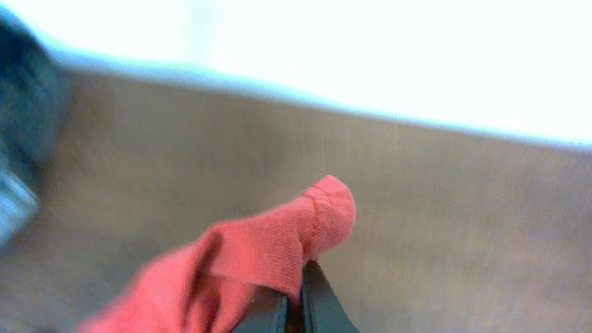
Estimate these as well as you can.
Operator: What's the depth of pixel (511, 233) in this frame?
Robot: Maybe 20.1 centimeters.
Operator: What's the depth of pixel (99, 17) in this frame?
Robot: Maybe 24.5 centimeters.
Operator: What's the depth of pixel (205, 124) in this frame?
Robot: Maybe 25.8 centimeters.
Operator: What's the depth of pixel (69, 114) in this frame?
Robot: Maybe 27.9 centimeters.
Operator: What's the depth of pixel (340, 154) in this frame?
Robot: Maybe 23.4 centimeters.
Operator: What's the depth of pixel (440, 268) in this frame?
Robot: Maybe 19.9 centimeters.
